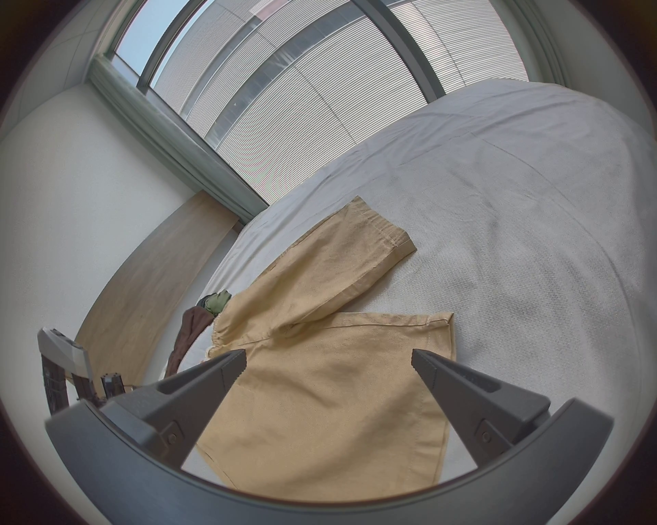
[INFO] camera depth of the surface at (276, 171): 1.14 m
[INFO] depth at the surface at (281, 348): 0.23 m
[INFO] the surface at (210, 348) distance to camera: 0.33 m
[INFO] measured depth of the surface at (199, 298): 0.89 m
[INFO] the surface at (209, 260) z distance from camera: 1.05 m
